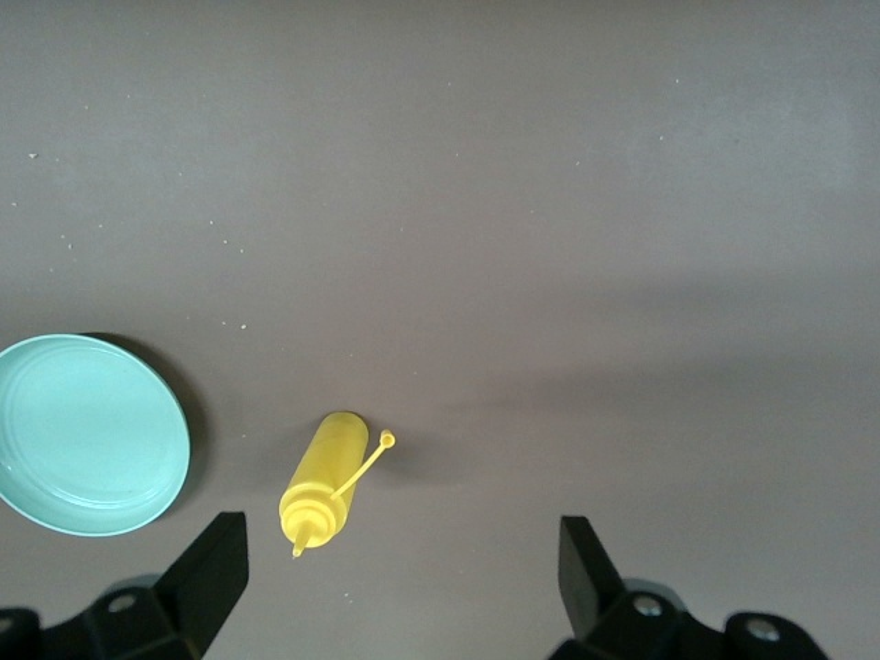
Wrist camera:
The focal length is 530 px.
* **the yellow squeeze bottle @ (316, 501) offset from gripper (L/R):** 0.074 metres left.
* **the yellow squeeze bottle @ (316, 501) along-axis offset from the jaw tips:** 0.193 metres.
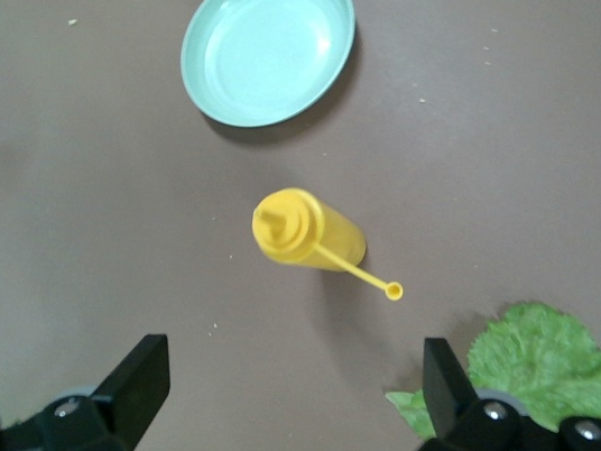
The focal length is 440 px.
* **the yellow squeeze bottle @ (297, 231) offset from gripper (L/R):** 0.007 metres left.
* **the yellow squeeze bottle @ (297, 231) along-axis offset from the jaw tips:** 0.098 metres.
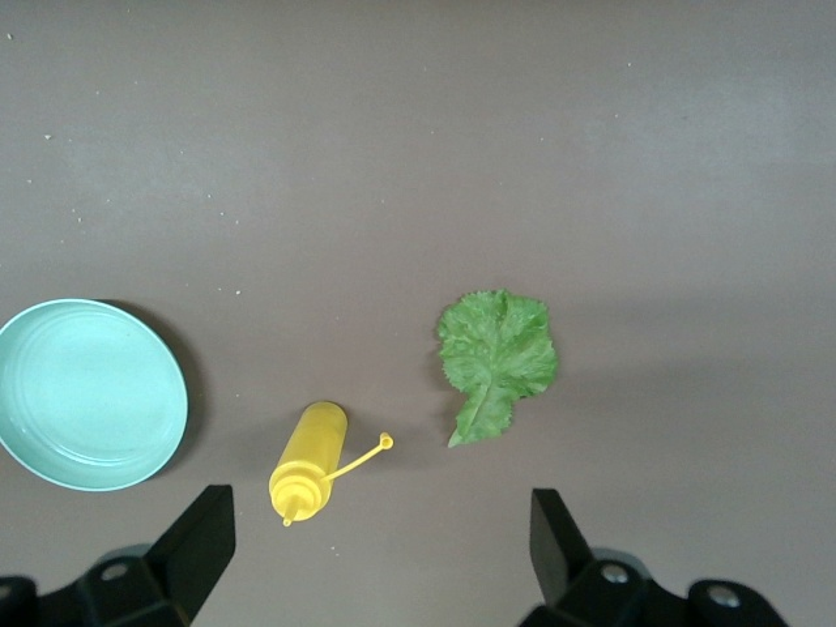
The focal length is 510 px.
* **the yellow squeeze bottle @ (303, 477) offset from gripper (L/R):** 0.076 metres left.
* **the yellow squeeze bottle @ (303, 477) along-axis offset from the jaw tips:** 0.207 metres.
